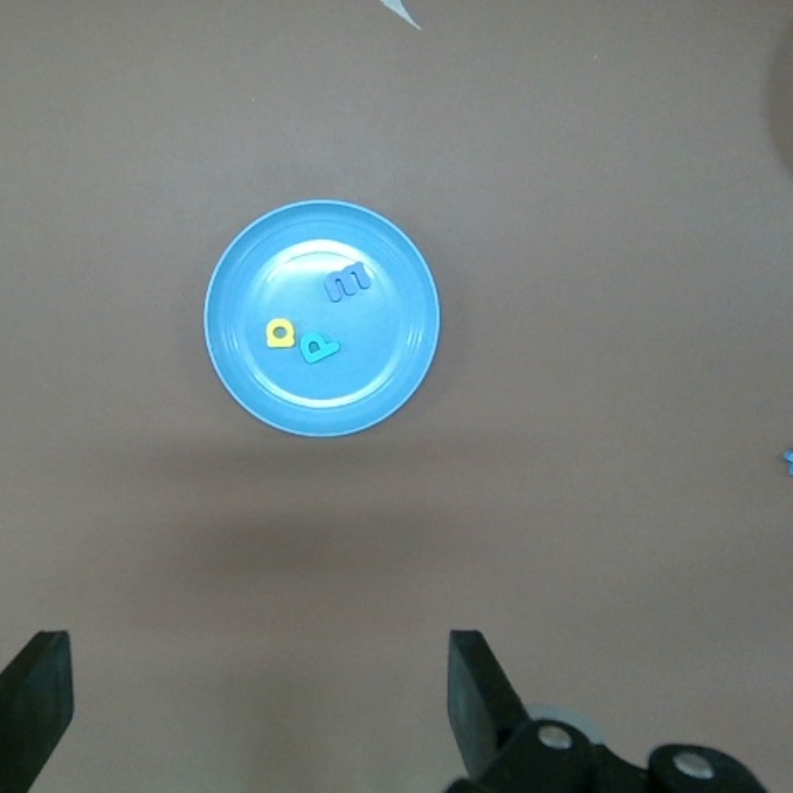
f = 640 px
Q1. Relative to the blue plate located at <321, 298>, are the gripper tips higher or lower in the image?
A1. In the image, the gripper tips appear lower than the blue plate located at <321, 298>.

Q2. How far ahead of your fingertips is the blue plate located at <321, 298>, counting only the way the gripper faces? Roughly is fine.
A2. The blue plate located at <321, 298>: 40 centimeters.

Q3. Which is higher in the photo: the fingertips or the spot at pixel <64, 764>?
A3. The fingertips are higher in the photo.

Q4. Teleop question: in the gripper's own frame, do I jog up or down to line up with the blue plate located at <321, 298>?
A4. Shift up.

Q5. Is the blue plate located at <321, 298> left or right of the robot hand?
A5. Easy: right.

